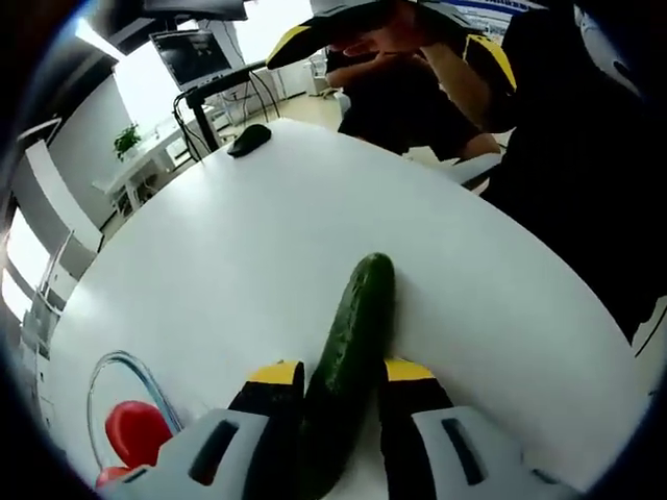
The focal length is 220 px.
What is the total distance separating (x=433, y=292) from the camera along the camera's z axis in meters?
0.150

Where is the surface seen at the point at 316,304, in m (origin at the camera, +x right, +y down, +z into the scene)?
(-0.018, 0.038, 0.159)

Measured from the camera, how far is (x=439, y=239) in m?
0.176

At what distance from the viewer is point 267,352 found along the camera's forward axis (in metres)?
0.141

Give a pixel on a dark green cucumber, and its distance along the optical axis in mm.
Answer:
(354,343), 109 mm

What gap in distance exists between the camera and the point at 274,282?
17.5 centimetres

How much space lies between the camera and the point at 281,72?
3.021m

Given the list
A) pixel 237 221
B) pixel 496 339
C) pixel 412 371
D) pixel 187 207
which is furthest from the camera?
pixel 187 207

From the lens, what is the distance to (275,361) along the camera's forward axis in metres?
0.136

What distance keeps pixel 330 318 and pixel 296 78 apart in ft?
15.261

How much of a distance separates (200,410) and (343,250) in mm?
183

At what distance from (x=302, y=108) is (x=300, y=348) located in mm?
3647

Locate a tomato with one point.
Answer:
(134, 432)

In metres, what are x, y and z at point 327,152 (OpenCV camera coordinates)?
(-0.019, -0.143, 0.289)

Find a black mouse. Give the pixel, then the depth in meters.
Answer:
(248, 139), 0.339 meters

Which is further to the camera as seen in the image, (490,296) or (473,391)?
(490,296)

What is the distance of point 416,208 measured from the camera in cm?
20.0

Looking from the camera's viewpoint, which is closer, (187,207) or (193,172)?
(187,207)

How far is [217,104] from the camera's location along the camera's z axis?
98.84 inches

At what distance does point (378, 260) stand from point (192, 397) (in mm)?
185
